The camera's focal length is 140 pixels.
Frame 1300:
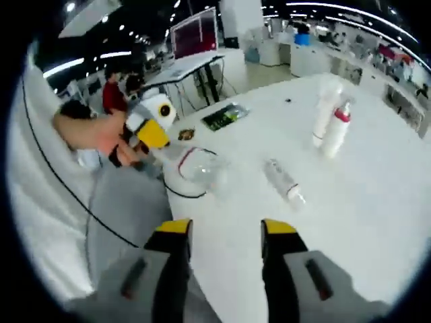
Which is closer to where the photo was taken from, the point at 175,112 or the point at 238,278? The point at 238,278.
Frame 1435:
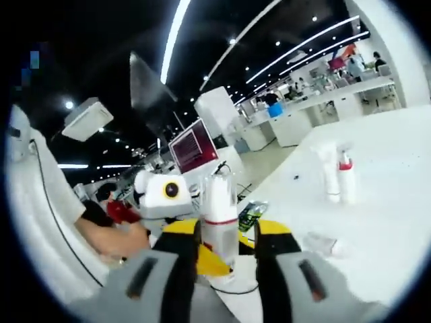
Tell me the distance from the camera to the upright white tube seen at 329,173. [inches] 11.6 inches.
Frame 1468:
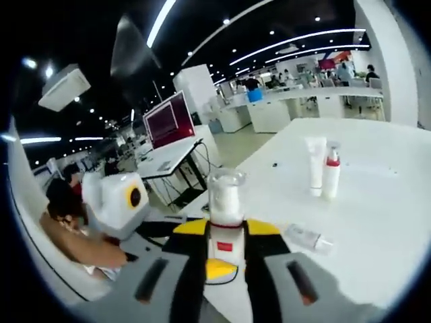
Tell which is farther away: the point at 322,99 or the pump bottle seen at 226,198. The point at 322,99.
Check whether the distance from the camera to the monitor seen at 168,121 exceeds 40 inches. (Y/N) N.
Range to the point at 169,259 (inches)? 2.1 inches.
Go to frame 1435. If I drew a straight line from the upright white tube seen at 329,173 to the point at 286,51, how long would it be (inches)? 213.3 inches.
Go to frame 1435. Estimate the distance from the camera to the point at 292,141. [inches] 114.7 inches.
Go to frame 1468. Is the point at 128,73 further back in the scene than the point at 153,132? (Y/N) N.
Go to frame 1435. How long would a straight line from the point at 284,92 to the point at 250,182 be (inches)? 171.8 inches.
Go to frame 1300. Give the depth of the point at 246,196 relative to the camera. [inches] 11.1 inches.
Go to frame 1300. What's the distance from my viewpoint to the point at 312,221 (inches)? 8.3 inches.
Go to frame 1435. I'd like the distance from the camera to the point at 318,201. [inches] 14.1 inches.
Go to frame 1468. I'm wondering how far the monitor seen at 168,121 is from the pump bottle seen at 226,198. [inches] 26.4 inches.
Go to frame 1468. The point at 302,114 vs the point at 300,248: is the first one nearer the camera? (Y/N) N.
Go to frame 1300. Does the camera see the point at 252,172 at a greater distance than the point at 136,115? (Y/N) Y.
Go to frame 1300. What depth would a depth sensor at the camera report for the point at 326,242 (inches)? 6.8 inches.
